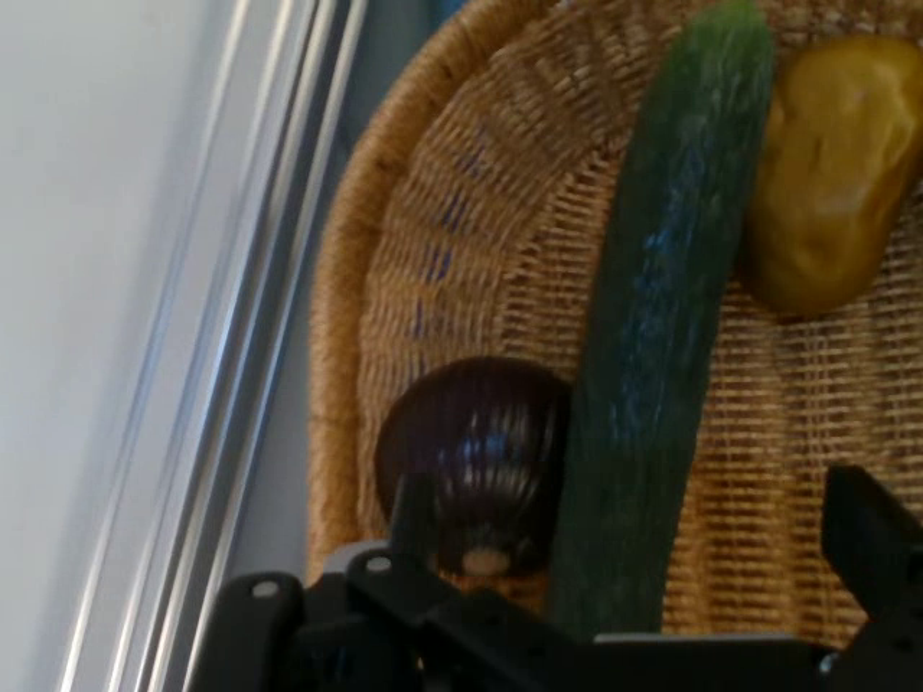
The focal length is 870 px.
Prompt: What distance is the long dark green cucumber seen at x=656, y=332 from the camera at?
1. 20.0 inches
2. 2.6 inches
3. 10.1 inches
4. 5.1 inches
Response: 3

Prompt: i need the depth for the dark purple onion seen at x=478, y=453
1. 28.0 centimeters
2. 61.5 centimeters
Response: 1

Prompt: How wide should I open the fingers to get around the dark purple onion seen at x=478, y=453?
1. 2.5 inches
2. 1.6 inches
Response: 1

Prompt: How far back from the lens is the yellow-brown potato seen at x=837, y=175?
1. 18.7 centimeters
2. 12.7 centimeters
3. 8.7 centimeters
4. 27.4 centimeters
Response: 4

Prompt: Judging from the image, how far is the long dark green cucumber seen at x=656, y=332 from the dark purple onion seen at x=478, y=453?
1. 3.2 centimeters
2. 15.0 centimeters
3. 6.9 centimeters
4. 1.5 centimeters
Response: 3

